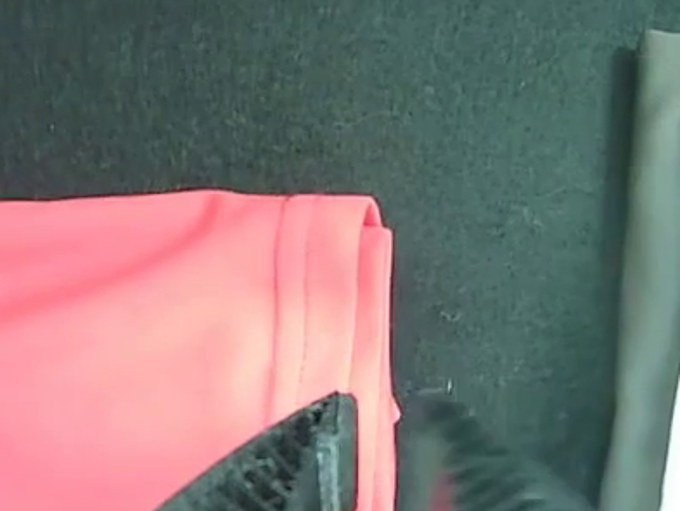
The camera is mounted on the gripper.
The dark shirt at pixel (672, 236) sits 18.1 cm from the camera.
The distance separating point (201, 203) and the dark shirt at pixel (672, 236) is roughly 11.2 cm.
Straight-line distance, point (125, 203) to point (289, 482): 10.1 cm.
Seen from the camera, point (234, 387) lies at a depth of 18.2 cm.
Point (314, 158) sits 19.7 cm from the camera.
